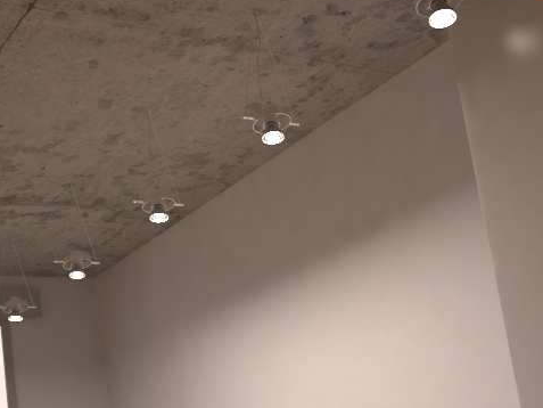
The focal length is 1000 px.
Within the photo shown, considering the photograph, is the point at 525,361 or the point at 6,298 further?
the point at 6,298

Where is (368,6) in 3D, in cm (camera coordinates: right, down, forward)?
(34, -69, 363)

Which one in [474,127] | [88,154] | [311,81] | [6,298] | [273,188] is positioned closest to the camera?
[474,127]

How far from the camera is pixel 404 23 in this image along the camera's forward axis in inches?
149

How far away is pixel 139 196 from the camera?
5.16m

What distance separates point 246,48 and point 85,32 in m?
0.61

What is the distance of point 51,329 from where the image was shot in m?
6.22

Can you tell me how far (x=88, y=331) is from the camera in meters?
6.36

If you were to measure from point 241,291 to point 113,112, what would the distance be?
1.31 meters

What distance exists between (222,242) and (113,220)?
647mm

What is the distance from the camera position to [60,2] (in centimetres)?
331

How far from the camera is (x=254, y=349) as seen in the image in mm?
4939

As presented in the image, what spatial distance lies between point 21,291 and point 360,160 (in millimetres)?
2717

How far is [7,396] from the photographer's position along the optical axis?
591 cm

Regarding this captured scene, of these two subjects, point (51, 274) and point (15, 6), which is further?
point (51, 274)

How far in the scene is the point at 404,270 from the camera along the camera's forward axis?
4076mm

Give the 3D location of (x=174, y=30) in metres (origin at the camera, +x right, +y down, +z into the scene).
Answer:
(-0.34, -0.60, 3.59)

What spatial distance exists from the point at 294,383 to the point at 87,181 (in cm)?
138

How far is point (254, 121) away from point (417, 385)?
1.32m

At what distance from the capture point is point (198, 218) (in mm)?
5462

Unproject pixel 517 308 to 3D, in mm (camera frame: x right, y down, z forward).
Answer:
(653, 276, 2653)

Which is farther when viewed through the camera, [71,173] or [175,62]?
[71,173]

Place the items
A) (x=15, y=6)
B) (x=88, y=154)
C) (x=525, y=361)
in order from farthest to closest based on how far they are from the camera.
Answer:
1. (x=88, y=154)
2. (x=15, y=6)
3. (x=525, y=361)
